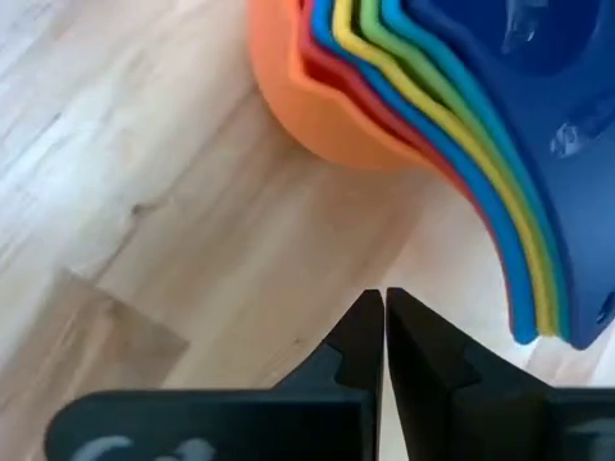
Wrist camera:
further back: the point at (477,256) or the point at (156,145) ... the point at (477,256)
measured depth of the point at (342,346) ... 7.1 cm
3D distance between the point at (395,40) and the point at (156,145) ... 7.3 cm
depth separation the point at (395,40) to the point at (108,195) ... 3.6 cm
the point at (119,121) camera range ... 11.7 cm
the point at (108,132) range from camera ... 11.6 cm
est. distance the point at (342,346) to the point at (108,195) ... 8.0 cm
